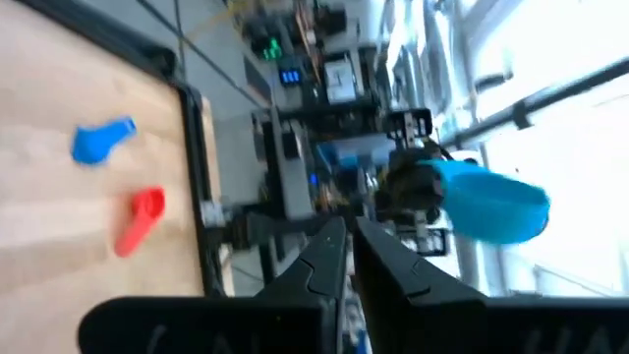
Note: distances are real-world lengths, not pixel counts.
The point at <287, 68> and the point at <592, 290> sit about 4.45 metres from each other.
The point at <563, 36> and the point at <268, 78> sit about 3.79 metres from each other.
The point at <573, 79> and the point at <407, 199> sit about 1.40 metres from each other.
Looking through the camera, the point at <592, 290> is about 2.49 metres away.
